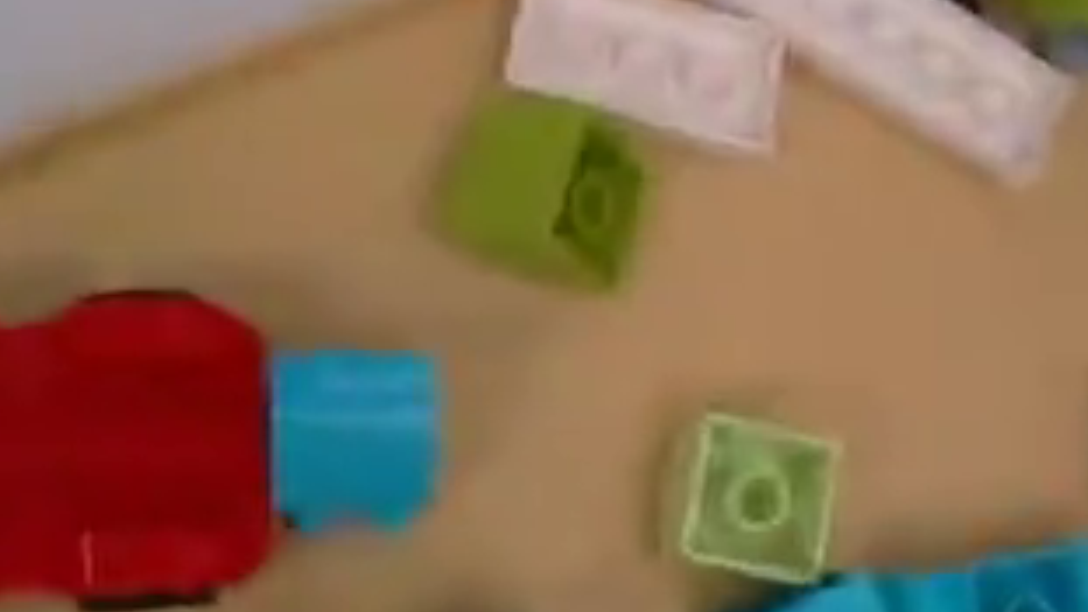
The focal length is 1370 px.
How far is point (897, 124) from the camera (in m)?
0.348
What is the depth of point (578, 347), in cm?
31.5
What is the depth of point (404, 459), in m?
0.270
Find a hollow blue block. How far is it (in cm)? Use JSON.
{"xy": [351, 410], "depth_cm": 26.6}
